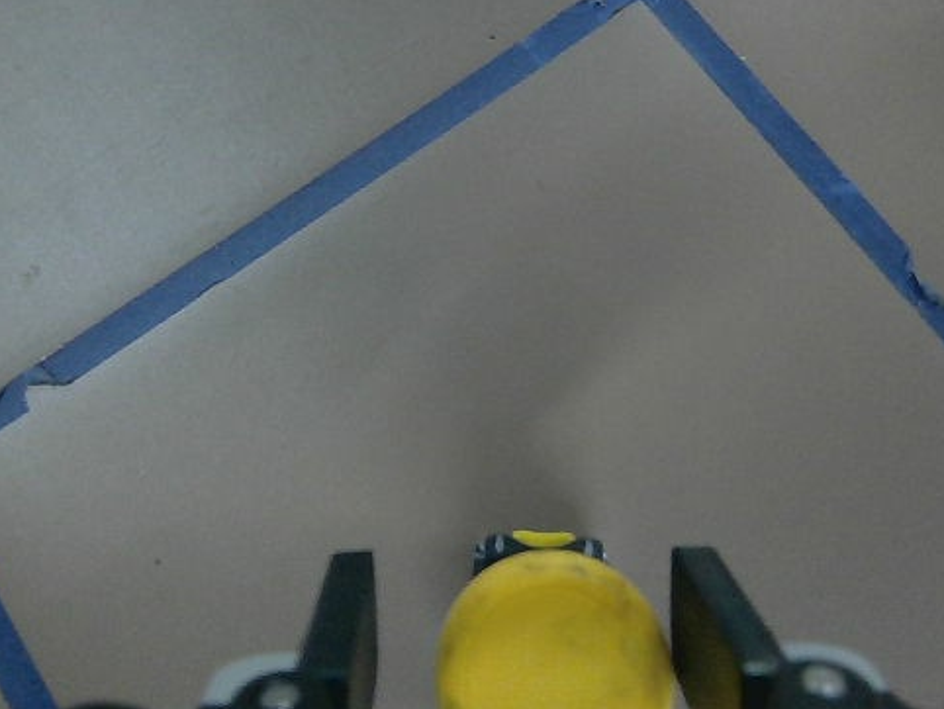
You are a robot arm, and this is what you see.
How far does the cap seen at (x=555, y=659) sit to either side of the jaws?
right: 0.3 cm
